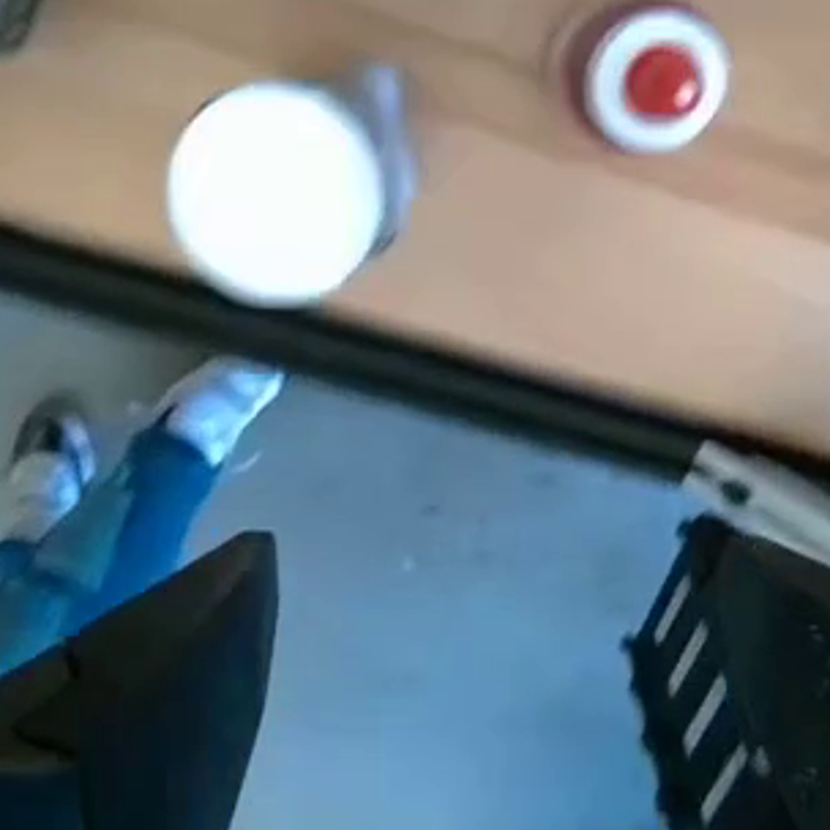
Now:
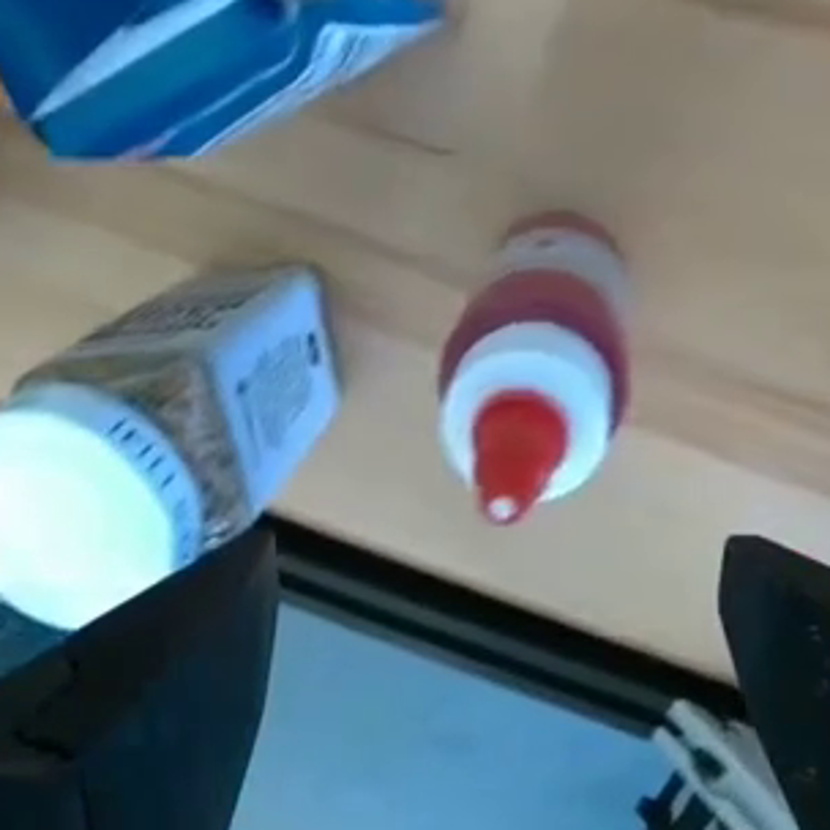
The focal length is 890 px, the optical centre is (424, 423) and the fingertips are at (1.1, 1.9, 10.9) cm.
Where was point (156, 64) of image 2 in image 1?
out of view
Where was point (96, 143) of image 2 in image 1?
out of view
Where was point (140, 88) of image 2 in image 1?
out of view
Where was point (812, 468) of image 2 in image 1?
[804, 215]
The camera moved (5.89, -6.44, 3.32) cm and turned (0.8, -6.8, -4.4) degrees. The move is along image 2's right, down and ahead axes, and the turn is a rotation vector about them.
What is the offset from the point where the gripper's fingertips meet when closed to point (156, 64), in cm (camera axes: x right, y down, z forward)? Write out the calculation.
Same point in image 1: out of view, so can't triangulate
Depth by eye ≈ 10.3 cm
Right of the camera = (x - centre x) × depth / focal length = (156 - 424) × 10.3 / 890 = -3.1 cm
Down from the camera = (y - centre y) × depth / focal length = (64 - 423) × 10.3 / 890 = -4.2 cm
From the fingertips = (right, down, depth) - fingertips = (-3.1, -4.2, 10.3) - (1.1, 1.9, 10.9) = (-4.2, -6.1, -0.6) cm
Between the fingers? no
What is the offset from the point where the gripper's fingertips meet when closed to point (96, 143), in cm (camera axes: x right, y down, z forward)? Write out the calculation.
Same point in image 1: out of view, so can't triangulate
Depth by eye ≈ 11.3 cm
Right of the camera = (x - centre x) × depth / focal length = (96 - 424) × 11.3 / 890 = -4.2 cm
Down from the camera = (y - centre y) × depth / focal length = (143 - 423) × 11.3 / 890 = -3.6 cm
From the fingertips = (right, down, depth) - fingertips = (-4.2, -3.6, 11.3) - (1.1, 1.9, 10.9) = (-5.3, -5.5, 0.4) cm
Between the fingers? no
